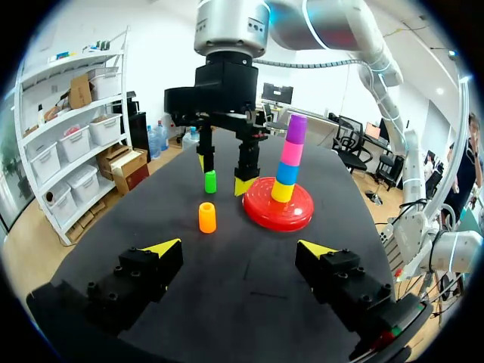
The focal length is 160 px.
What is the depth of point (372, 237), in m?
0.302
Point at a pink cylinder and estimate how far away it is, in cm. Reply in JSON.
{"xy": [291, 151], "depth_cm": 29.6}
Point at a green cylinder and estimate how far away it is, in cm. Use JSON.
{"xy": [210, 177], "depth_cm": 37.4}
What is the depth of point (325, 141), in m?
2.486
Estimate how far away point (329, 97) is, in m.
2.270
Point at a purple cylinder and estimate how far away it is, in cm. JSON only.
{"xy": [298, 124], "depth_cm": 26.9}
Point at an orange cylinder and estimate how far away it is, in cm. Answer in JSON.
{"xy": [207, 218], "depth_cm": 27.4}
